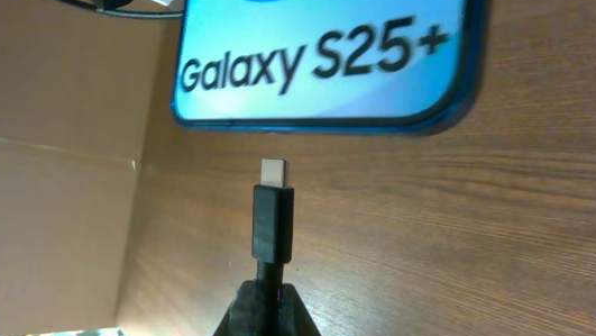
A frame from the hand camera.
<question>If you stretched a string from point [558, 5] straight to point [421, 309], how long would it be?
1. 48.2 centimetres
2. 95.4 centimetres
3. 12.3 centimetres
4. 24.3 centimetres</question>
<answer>4. 24.3 centimetres</answer>
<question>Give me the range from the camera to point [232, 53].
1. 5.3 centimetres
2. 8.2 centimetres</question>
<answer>2. 8.2 centimetres</answer>
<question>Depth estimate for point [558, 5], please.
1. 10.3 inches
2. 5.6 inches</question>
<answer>1. 10.3 inches</answer>
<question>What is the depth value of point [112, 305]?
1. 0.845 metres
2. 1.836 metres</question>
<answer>1. 0.845 metres</answer>
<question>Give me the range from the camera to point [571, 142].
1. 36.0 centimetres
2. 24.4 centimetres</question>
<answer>2. 24.4 centimetres</answer>
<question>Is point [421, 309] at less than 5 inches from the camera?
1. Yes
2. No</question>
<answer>2. No</answer>
